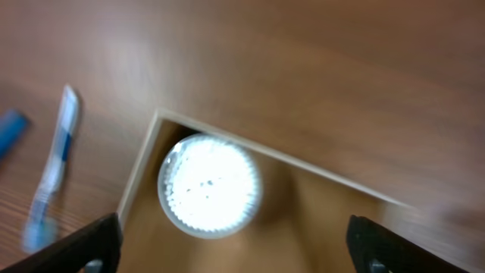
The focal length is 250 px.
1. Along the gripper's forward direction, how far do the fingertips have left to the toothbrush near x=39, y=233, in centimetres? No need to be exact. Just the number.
13
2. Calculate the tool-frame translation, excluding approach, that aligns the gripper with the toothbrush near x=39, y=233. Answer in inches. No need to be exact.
left by 9, down by 5
